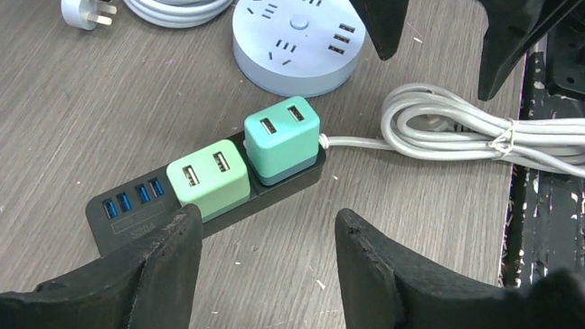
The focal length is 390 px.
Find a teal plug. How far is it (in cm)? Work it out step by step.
Location: (282, 136)
Edges: (248, 156), (319, 124)
Span in the image = √((319 − 248)² + (156 − 124)²) = 78 px
True span ≈ 4.5 cm
Distance = focal length × true span / span in the image = 390 × 4.5 / 78 = 22.5 cm
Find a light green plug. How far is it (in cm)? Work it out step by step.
Location: (208, 179)
Edges: (177, 198), (245, 164)
Span in the image = √((245 − 177)² + (198 − 164)²) = 76 px
True span ≈ 3.9 cm
Distance = focal length × true span / span in the image = 390 × 3.9 / 76 = 20.0 cm
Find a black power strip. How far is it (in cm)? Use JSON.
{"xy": [124, 220], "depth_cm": 23.9}
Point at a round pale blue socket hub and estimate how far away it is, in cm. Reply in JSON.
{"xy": [302, 43], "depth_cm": 30.6}
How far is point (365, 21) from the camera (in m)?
0.242
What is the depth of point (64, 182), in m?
0.283
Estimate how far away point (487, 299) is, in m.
0.043
